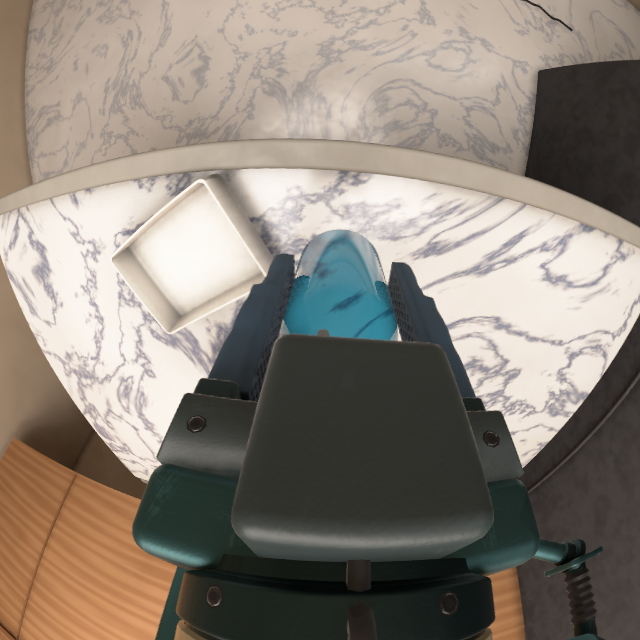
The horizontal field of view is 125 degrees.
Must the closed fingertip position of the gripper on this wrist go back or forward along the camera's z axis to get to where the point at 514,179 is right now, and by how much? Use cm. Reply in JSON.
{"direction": "forward", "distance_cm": 6.6}

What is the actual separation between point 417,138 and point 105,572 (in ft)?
6.094

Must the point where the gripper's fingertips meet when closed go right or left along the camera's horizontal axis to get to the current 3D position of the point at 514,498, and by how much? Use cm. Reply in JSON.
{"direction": "right", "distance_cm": 2.7}

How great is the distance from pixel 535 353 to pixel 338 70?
998 millimetres

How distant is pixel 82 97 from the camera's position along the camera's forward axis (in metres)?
0.718

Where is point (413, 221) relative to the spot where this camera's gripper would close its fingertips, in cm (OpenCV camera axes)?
(8.9, -7.9, 13.0)

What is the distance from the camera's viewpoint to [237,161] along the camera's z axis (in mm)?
247

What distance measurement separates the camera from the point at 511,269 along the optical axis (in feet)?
1.035

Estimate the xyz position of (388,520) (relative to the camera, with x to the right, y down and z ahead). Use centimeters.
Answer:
(0.7, 2.1, 2.6)

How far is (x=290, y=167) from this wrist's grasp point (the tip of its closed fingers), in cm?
14.9

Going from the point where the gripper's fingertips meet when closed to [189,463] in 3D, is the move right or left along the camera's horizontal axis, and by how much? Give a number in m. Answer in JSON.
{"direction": "left", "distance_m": 0.039}

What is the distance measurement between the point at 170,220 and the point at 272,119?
79.5 cm

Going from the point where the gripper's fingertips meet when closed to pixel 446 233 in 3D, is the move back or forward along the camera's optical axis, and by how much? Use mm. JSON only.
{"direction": "forward", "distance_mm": 134}

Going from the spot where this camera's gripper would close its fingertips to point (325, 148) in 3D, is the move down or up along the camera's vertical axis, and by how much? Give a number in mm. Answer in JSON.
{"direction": "up", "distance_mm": 128}

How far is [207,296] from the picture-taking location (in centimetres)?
36.5

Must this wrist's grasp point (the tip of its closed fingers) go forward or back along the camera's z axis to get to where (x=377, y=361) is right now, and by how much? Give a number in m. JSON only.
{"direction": "back", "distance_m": 0.120}

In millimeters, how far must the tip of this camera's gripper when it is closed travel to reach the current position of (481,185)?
197

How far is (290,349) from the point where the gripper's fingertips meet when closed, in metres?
0.124

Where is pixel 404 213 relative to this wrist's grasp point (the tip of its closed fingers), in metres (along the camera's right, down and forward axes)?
(0.078, -0.086, 0.126)

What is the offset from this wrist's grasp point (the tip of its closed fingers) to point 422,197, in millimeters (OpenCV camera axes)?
(96, -101, 114)
